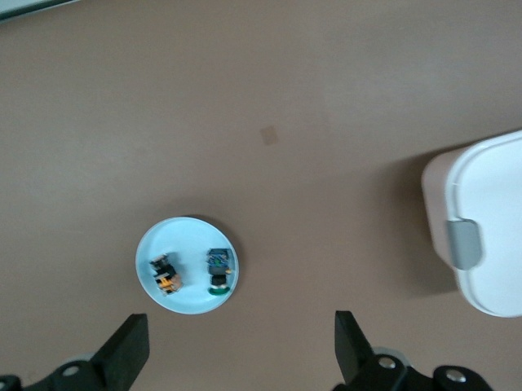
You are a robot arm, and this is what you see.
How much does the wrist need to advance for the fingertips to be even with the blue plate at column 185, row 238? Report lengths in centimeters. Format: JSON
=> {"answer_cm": 40.4}
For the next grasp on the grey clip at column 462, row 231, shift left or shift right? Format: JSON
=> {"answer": "right"}
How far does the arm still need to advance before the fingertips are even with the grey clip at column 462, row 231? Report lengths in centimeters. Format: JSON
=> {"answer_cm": 22.8}
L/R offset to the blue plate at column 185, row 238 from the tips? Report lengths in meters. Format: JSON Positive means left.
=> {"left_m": 0.131}
